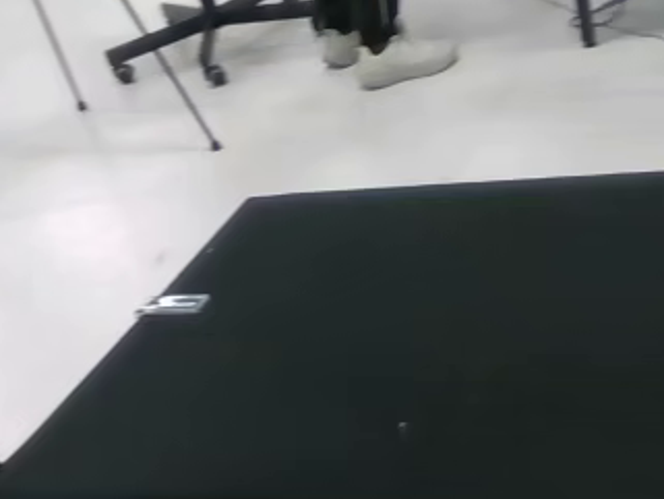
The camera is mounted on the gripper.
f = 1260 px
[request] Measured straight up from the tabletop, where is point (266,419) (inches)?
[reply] about 0.0 inches
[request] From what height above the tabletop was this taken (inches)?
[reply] about 14.3 inches
